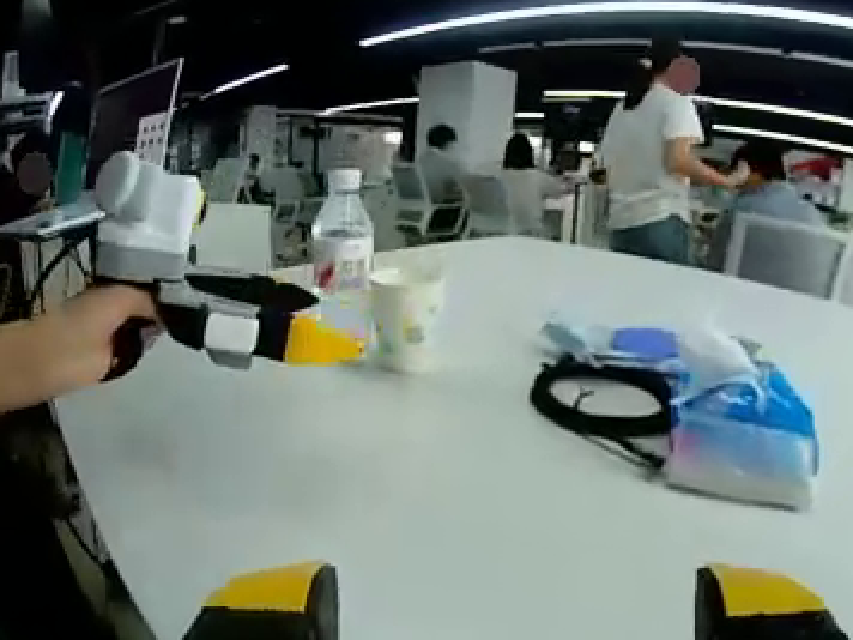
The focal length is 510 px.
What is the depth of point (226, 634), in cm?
7.0
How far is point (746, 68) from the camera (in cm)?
457.3
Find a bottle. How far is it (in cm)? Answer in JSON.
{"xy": [341, 231], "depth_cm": 46.4}
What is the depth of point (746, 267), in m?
1.663
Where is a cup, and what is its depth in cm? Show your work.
Position in the image: (403, 291)
Edge pixels: (374, 320), (437, 320)
Span in pixels = 437 - 374 = 63 px
Real span ≈ 5.7 cm
Distance from the camera = focal length · real span / span in pixels = 510 · 5.7 / 63 = 46.1 cm
